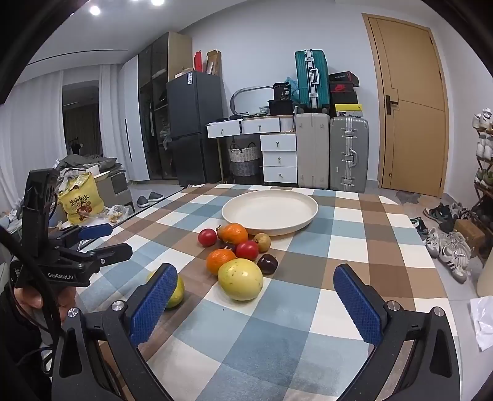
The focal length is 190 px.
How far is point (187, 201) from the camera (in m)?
0.528
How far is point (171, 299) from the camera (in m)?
0.180
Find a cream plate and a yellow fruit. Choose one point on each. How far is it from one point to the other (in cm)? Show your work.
Cream plate: at (273, 212), depth ≈ 41.4 cm
Yellow fruit: at (240, 277), depth ≈ 18.6 cm
Gap across the image ≈ 8.7 cm
Depth gap = 41.4 − 18.6 = 22.8 cm
Distance = √(gap across the image² + depth gap²) = √(8.7² + 22.8²) = 24.4 cm
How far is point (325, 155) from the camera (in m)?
1.530
